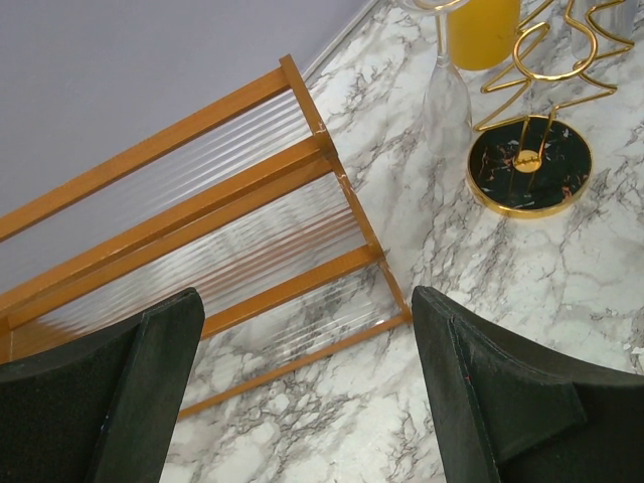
Input: Of the two, the point at column 497, row 444 and the point at column 286, row 248, which is closest to the camera?
A: the point at column 286, row 248 B: the point at column 497, row 444
Output: B
Input: At what distance from the camera does the point at column 48, row 411 appear?
A: 7 centimetres B: 14 centimetres C: 5 centimetres D: 10 centimetres
Output: A
Input: Of the point at column 130, row 175 and the point at column 496, row 280, is the latter farther from the camera?
A: No B: Yes
Output: B
Input: Could you figure out which of the point at column 199, row 328 and the point at column 385, row 139 is farther away?
A: the point at column 385, row 139 B: the point at column 199, row 328
Output: A
Input: What is the Euclidean distance between the point at column 496, row 280 and the point at column 48, row 411?
A: 24 centimetres B: 11 centimetres C: 5 centimetres D: 51 centimetres
Output: D
